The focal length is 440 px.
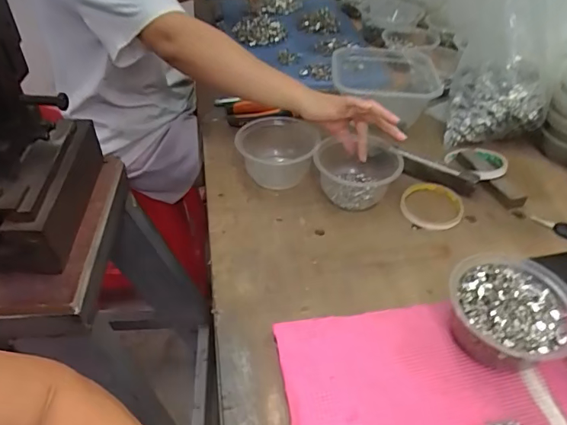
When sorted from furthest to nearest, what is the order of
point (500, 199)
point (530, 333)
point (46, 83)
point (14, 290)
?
1. point (46, 83)
2. point (500, 199)
3. point (14, 290)
4. point (530, 333)

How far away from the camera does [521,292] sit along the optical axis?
41.9 centimetres

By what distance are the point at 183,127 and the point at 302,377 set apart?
712 mm

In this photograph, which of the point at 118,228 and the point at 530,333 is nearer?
the point at 530,333

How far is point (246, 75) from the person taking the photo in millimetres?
664

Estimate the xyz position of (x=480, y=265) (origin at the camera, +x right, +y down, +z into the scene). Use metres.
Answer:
(0.197, 0.053, 0.445)

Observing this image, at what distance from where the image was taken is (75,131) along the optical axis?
64.3cm

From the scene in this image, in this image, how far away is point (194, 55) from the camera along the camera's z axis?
0.653 m

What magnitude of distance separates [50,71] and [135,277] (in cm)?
44.3

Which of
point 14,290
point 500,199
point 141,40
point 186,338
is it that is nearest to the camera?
point 14,290

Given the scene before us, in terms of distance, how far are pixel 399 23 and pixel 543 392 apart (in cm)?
83.9

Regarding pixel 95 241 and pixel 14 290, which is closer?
pixel 14 290

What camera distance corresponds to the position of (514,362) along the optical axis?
407 millimetres

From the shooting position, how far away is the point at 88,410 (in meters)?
0.326

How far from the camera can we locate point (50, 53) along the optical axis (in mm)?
851

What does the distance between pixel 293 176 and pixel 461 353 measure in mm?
302

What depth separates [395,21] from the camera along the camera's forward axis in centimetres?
99.7

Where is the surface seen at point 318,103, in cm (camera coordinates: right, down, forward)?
(5.2, -16.5, 67.2)

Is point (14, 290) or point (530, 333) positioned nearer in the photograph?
point (530, 333)

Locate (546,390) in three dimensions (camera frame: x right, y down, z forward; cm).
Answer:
(24.0, 16.3, 40.7)

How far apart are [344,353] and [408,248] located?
0.594 ft

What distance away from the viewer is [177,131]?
0.978 meters

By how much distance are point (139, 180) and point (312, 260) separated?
1.992 feet
